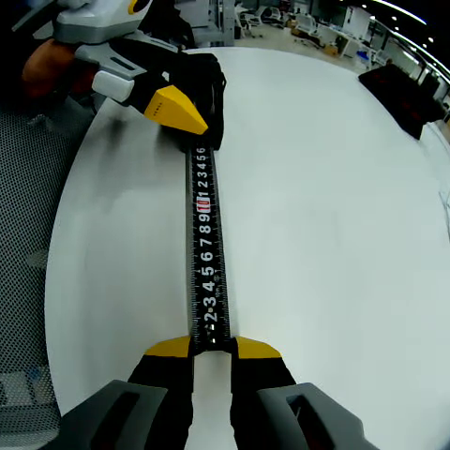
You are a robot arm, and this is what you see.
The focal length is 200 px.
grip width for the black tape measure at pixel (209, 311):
2 cm.
